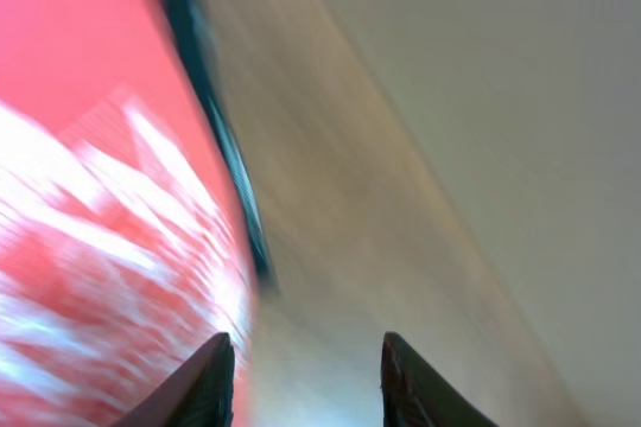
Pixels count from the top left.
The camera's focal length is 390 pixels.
Moving straight along its axis, the tool tip reaches the level of the red T-shirt seen at (37, 237) after 112 mm.
Relative to the end effector, the red T-shirt seen at (37, 237) falls on the left.
